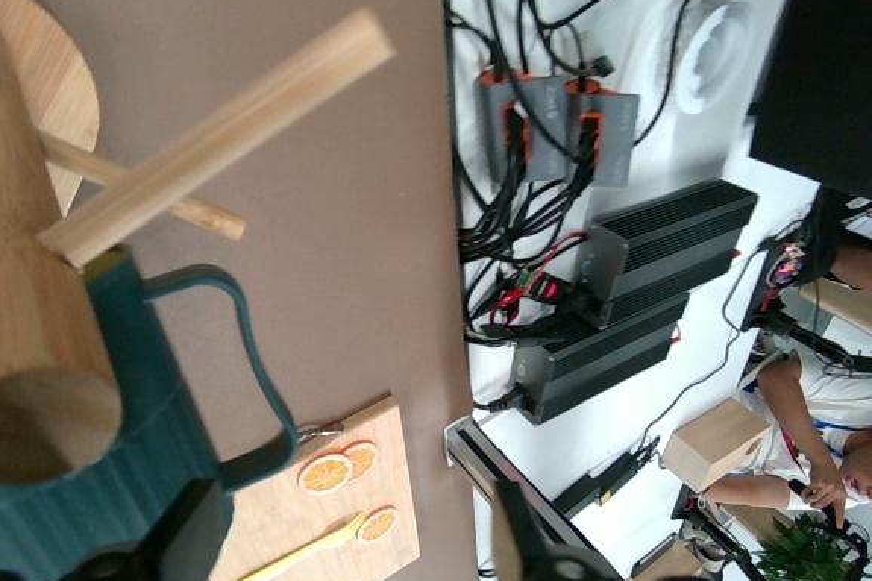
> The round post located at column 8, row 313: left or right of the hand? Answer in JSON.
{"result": "left"}
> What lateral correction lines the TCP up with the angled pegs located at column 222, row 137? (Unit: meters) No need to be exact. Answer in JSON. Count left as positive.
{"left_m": 0.02}
